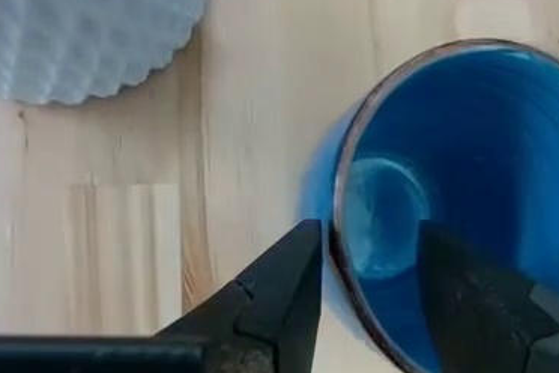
By how much, and which way, is the blue mug at (508, 197) off to the side of the gripper in centimetres? Round it.
right 5
